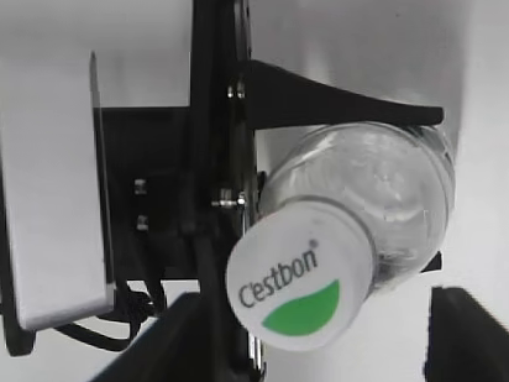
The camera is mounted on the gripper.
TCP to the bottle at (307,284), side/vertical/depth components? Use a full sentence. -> From the current fingertip position, the bottle is reached by moving 0.3 cm to the left, 0.1 cm up and 1.7 cm forward.
